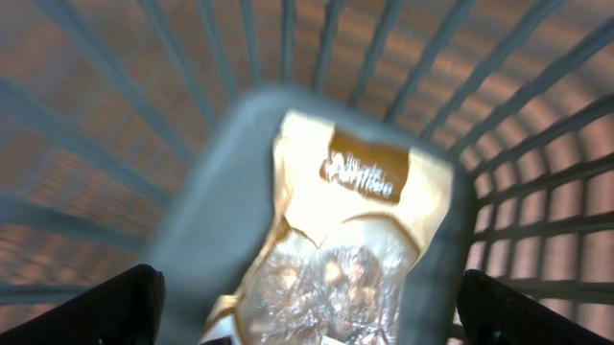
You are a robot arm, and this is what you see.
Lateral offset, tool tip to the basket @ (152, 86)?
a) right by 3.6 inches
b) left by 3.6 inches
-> b
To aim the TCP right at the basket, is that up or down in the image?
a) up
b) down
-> a
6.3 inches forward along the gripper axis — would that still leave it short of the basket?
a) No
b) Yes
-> a
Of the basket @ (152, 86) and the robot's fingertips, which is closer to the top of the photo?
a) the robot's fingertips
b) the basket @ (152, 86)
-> b
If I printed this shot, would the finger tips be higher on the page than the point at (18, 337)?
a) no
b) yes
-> b
